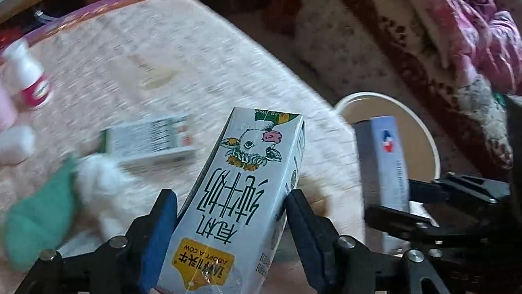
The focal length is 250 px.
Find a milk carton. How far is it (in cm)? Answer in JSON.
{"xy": [226, 238], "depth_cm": 9.7}
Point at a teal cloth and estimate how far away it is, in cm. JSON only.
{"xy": [38, 223], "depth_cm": 16.9}
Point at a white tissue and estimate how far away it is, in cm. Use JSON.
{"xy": [103, 185], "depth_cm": 19.1}
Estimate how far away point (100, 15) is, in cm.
48.4
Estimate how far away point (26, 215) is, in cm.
16.6
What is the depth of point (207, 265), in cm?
9.0
